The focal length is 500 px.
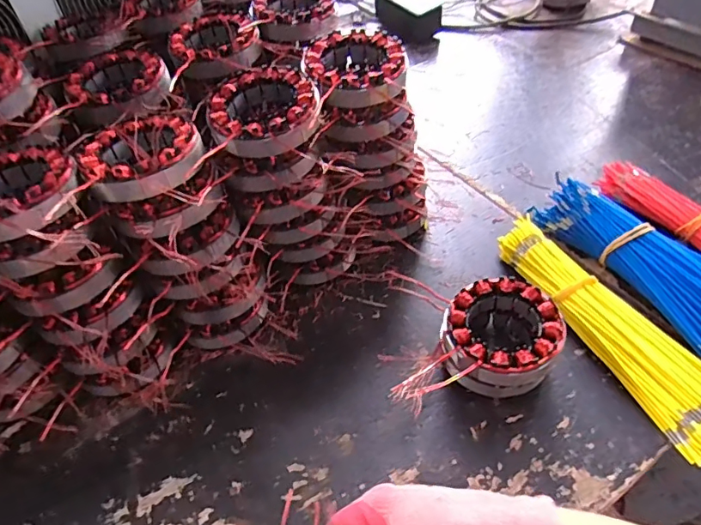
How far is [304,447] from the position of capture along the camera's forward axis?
39.2cm

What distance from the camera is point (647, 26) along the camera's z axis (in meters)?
0.782

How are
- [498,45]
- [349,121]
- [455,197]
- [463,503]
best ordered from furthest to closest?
[498,45]
[455,197]
[349,121]
[463,503]

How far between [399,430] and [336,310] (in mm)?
133

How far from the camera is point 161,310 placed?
414 millimetres

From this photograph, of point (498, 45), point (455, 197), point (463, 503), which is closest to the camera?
point (463, 503)

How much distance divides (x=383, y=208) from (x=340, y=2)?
61.7 centimetres

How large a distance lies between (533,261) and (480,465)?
195mm

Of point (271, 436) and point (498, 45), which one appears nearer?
point (271, 436)

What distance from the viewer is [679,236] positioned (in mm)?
497

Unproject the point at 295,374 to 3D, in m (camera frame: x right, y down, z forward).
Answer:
(-0.049, 0.098, 0.440)

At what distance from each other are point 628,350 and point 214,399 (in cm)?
34.4

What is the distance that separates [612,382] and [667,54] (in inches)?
23.69

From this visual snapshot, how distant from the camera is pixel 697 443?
0.360 meters

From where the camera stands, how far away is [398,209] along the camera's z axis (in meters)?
0.497

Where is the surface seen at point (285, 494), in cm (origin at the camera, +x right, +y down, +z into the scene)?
(-4.8, 17.0, 36.7)

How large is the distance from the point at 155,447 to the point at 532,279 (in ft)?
1.174

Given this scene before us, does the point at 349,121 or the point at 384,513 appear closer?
the point at 384,513

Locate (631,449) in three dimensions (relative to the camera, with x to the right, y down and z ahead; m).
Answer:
(0.207, 0.137, 0.368)

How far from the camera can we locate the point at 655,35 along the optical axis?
30.53 inches

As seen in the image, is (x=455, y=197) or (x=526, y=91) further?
(x=526, y=91)

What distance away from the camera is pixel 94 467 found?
15.60 inches

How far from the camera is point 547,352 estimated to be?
0.361 metres
